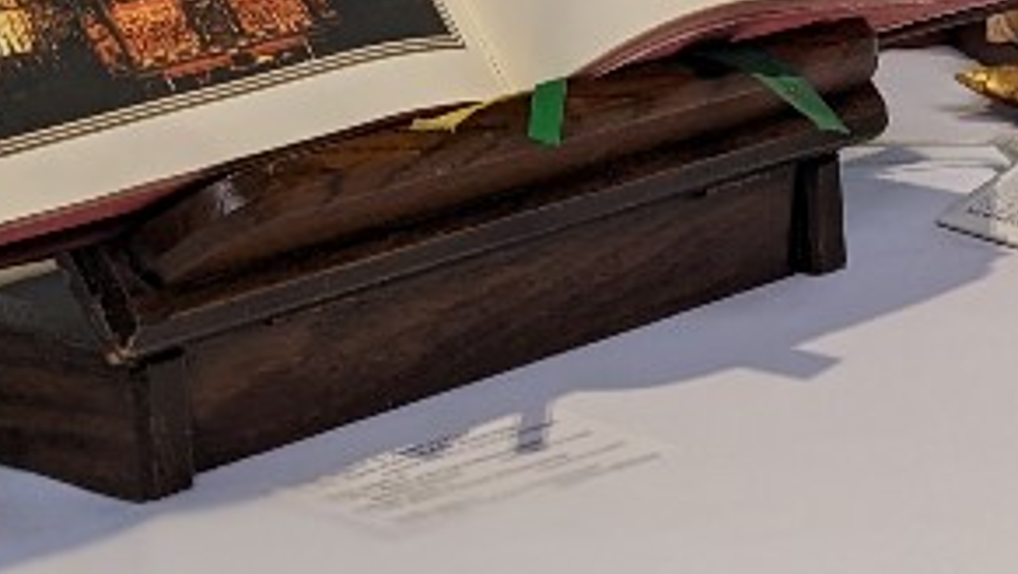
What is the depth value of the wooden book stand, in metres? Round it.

Looking through the camera, the wooden book stand is about 1.3 m away.

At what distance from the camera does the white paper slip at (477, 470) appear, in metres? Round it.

The white paper slip at (477, 470) sits 1.3 m from the camera.

